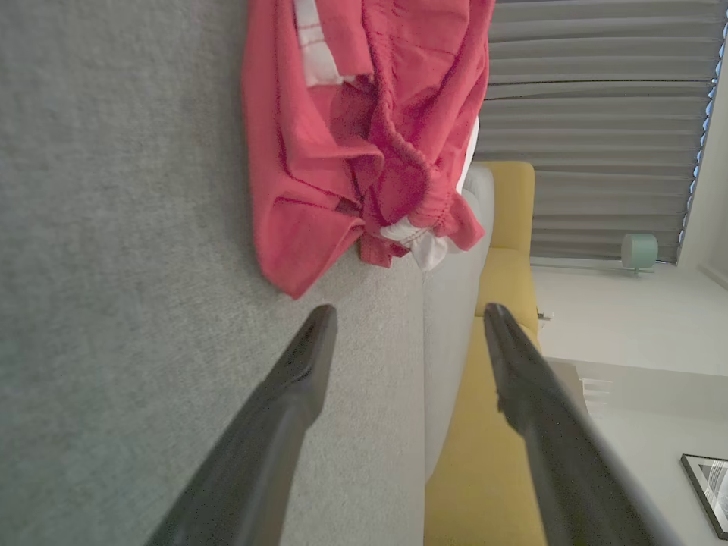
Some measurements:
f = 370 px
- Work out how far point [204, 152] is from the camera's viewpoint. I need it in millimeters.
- 123 mm or so.
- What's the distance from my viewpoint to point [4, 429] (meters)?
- Estimated at 0.085 m.
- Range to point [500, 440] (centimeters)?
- Roughly 99.0 cm from the viewpoint.
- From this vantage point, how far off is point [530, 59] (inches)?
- Estimated at 121.8 in.
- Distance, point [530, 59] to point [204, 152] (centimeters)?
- ~379.0 cm
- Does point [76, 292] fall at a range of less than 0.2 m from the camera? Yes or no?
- Yes.
